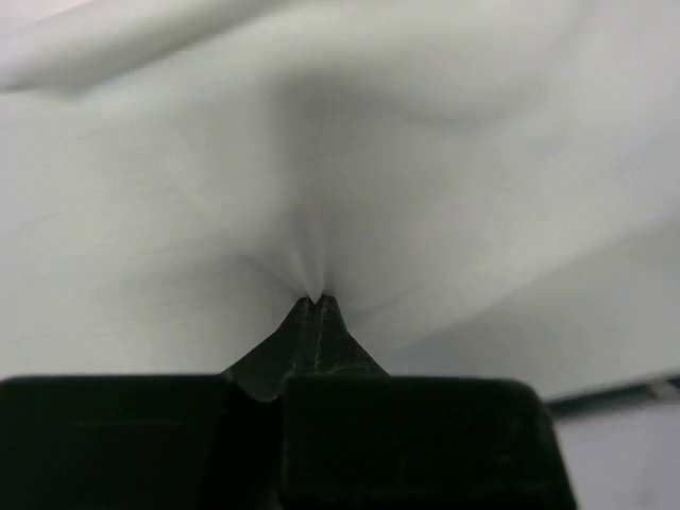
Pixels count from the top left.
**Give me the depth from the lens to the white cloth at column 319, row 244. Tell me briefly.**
Around 14.6cm.

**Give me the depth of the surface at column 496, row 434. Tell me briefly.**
Around 3.1cm.

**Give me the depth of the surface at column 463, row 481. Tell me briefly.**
Around 2.9cm.

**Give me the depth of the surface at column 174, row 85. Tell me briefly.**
Around 11.9cm.

